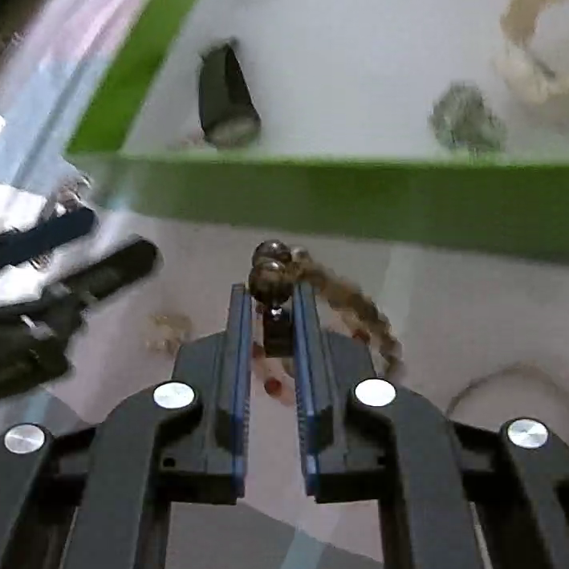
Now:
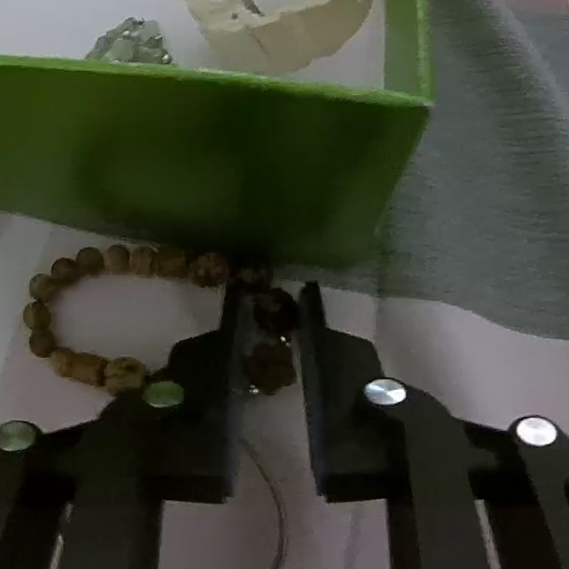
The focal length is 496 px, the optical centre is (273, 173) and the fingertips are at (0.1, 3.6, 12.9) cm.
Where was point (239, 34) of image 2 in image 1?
[545, 101]
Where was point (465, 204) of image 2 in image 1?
out of view
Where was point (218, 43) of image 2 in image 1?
[529, 106]
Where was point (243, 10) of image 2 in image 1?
[543, 77]
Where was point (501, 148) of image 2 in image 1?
out of view
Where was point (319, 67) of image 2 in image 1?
out of view
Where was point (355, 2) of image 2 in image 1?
out of view
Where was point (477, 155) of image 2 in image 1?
out of view
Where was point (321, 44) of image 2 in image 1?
out of view
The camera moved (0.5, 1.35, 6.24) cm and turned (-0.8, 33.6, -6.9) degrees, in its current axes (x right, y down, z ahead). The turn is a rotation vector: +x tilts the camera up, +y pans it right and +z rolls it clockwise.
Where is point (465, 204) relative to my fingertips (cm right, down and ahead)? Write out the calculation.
Same point in image 1: out of view, so can't triangulate
Depth ≈ 14.7 cm
Right of the camera ≈ 6.0 cm
Down from the camera ≈ 1.0 cm
From the fingertips = (right, down, depth) − fingertips = (6.0, 1.0, 14.7) − (0.1, 3.6, 12.9) = (5.9, -2.6, 1.8) cm
Between the fingers? no
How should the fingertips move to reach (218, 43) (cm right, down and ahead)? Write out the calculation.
Same point in image 1: (529, 106)
Lens distortion: large, but it has little effect on this depth
Without the rotation = (529, 106) rotated by (0.8, -33.6, 6.9) degrees = (225, 118)
Parallax in y = 118 − 43 = 75 px
Pixels from centre = 118 − 173 = -55 px
Depth = (focal length × move down − pixels from centre × move ahead) / parallax = (496 × 1.35 − (-55) × 6.24) / 75 = (669.6 − (-343.2)) / 75 = 1012.8 / 75 = 13.5 cm
Right of the camera = (x − centre x) × depth / focal length = (218 − 273) × 13.5 / 496 = -1.5 cm
Down from the camera = (y − centre y) × depth / focal length = (43 − 173) × 13.5 / 496 = -3.5 cm
From the fingertips = (right, down, depth) − fingertips = (-1.5, -3.5, 13.5) − (0.1, 3.6, 12.9) = (-1.6, -7.1, 0.6) cm
Between the fingers? no
